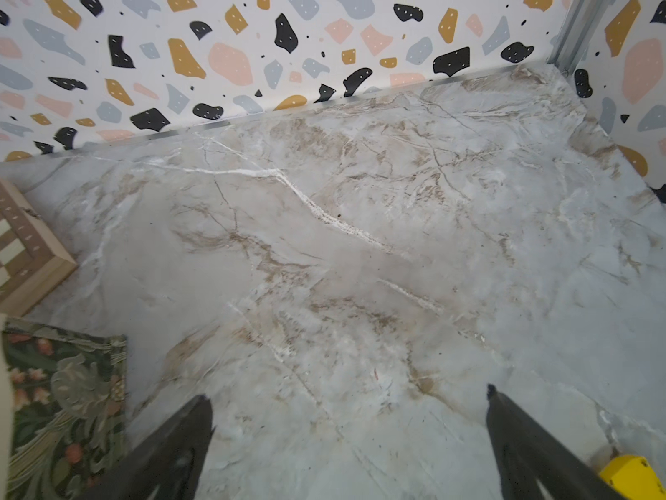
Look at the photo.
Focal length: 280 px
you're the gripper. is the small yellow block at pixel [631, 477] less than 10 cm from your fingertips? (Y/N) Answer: N
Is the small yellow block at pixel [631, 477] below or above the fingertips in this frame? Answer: below
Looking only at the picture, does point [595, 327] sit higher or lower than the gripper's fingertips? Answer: higher
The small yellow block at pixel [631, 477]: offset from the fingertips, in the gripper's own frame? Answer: right 17.7 cm; down 11.2 cm; forward 3.7 cm
